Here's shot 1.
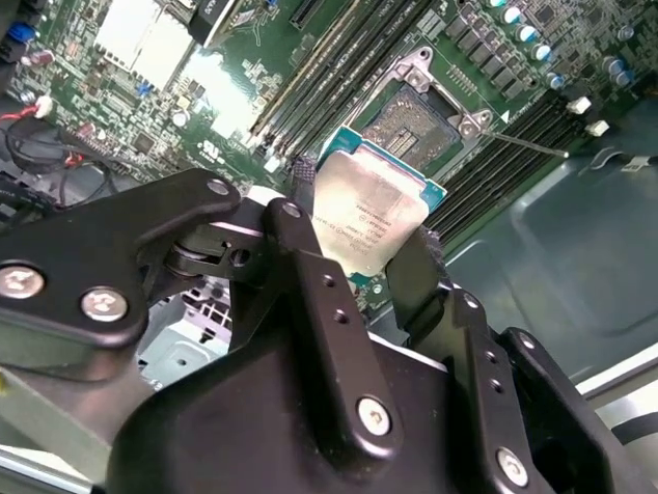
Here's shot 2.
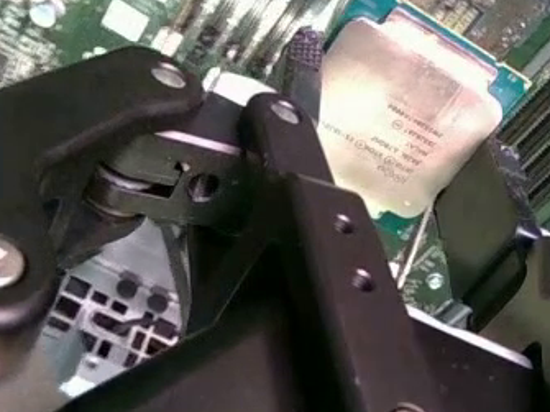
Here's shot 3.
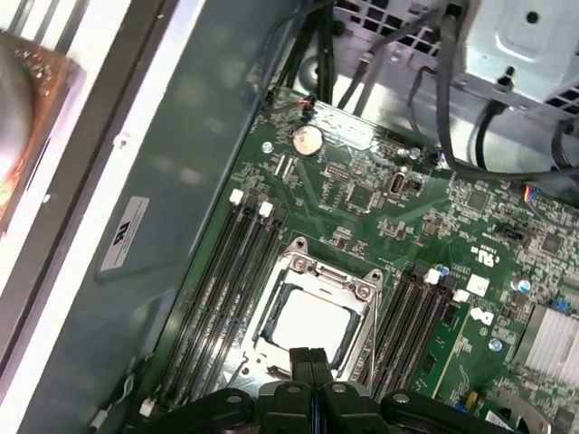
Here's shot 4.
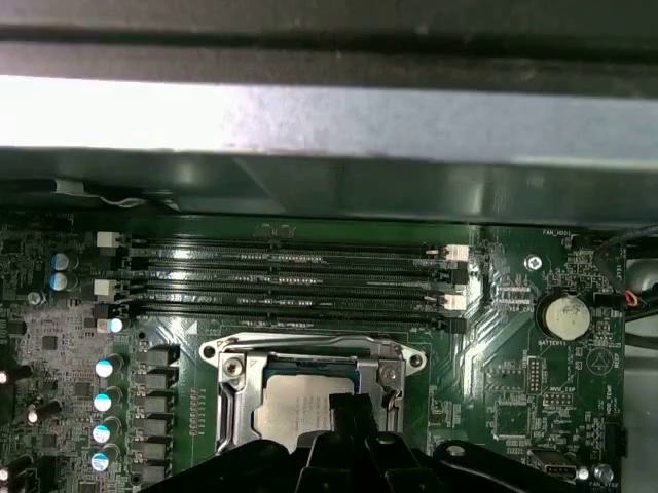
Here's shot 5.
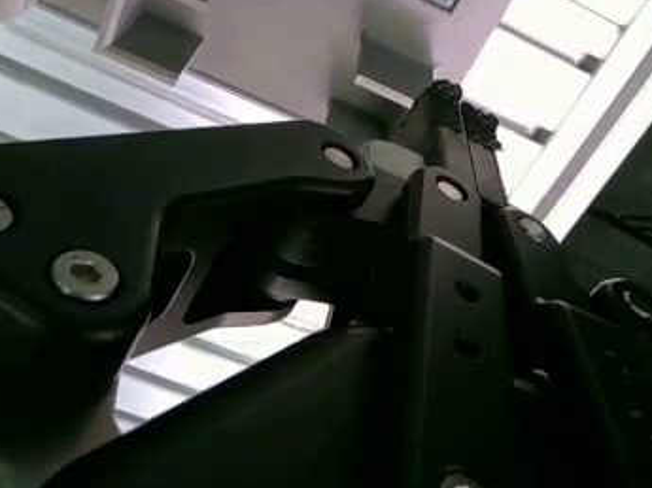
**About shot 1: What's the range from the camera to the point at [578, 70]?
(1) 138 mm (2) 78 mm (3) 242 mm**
(3) 242 mm

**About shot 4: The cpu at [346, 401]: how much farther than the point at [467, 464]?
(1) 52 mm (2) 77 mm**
(1) 52 mm

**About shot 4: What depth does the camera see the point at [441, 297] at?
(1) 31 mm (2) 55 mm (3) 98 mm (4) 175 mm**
(4) 175 mm

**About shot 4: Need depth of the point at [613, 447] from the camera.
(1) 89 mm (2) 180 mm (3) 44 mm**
(2) 180 mm

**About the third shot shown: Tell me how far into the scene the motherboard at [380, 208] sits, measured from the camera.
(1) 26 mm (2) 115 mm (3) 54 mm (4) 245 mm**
(4) 245 mm

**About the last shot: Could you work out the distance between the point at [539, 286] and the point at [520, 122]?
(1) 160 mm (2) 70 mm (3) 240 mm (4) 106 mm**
(3) 240 mm

